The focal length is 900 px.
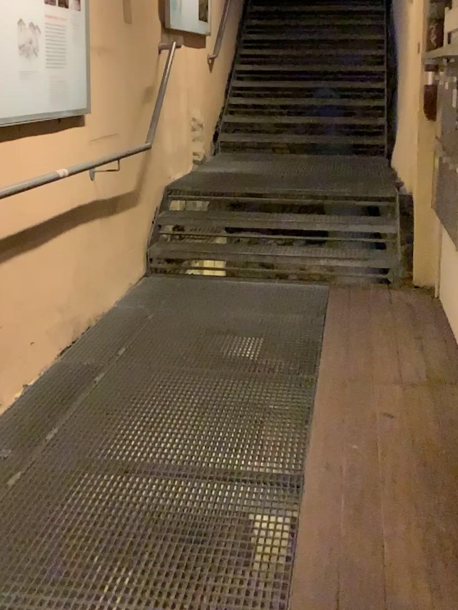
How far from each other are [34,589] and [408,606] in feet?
3.12

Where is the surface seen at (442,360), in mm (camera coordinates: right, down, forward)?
(998, 255, 4287)

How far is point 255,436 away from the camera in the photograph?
3383 mm

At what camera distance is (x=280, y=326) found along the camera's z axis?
4.72 meters

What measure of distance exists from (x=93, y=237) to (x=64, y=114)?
2.66ft

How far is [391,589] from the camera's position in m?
2.43

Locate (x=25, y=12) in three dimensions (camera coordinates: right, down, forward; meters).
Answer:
(-0.85, -1.23, 3.66)

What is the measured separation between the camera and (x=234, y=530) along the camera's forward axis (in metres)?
2.72

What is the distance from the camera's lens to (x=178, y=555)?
8.44ft

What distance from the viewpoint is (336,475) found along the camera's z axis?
3078 millimetres

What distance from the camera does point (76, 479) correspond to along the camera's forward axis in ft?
9.87

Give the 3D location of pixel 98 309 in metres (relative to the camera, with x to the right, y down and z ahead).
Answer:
(-0.71, 0.02, 4.92)

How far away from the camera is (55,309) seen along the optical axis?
4.29 m

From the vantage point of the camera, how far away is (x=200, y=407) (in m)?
3.66
